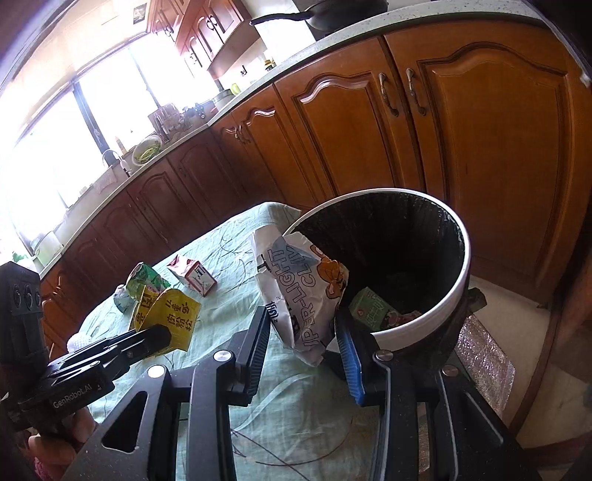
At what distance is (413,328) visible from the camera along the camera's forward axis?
5.25 inches

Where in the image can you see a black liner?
(461, 259)

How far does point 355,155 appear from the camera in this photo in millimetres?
647

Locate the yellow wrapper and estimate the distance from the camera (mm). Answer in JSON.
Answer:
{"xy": [173, 315], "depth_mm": 155}

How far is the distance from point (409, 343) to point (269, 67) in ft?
5.59

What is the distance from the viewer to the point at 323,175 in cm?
84.1

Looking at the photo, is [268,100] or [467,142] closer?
[467,142]

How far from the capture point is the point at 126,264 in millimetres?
1259

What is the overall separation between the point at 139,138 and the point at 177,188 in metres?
0.81

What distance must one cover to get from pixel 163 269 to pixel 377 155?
24.90 inches

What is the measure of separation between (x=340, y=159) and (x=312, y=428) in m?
0.74

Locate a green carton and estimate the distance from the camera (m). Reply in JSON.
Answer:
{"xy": [370, 309], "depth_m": 0.283}

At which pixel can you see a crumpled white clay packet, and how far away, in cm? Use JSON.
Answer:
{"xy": [299, 289], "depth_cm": 11.1}

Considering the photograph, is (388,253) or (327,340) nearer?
(327,340)

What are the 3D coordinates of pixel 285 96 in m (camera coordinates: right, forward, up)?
(-0.052, 0.647, 0.544)

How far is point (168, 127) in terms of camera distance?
139.7 cm

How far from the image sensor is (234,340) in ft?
0.29

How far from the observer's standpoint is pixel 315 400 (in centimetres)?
15.8

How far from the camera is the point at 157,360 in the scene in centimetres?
24.2

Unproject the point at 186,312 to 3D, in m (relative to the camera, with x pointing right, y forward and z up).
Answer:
(-0.092, 0.163, -0.047)
